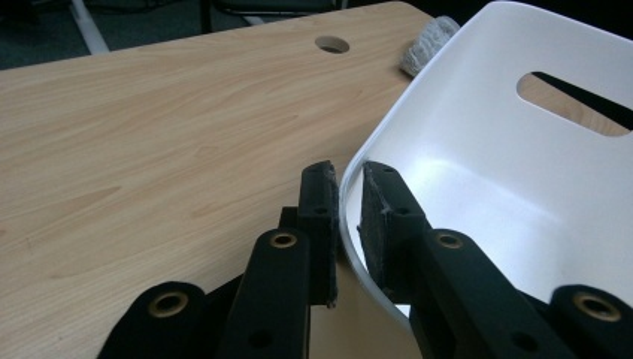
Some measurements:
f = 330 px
### Camera distance of point (x=185, y=18)?
Close to 163.7 cm.

### Is point (x=503, y=202) at less than 20 cm from the camera?
No.

### Give me the range from the camera to point (x=575, y=114).
43.3 cm, roughly.

### Is the gap between the camera and point (x=414, y=296) smaller than 4 cm?
No.

### In this image, which is closer: point (x=221, y=89) or point (x=378, y=232)?
Point (x=378, y=232) is closer.

### Report the depth value at point (x=66, y=81).
About 32.2 cm.

### Distance from point (x=66, y=81) to point (x=185, y=18)?
It's about 155.5 cm.

### What distance is there between point (x=221, y=89) and point (x=414, y=296)?
The distance is about 32.9 cm.

